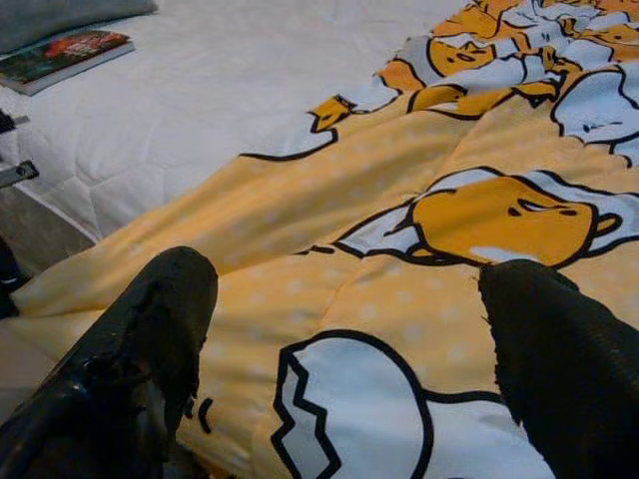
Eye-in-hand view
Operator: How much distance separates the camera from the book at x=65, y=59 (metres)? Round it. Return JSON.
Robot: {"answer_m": 0.67}
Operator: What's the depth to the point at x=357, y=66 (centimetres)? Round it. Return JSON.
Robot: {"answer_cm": 61}
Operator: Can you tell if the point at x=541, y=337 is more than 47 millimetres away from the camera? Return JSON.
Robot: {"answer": true}
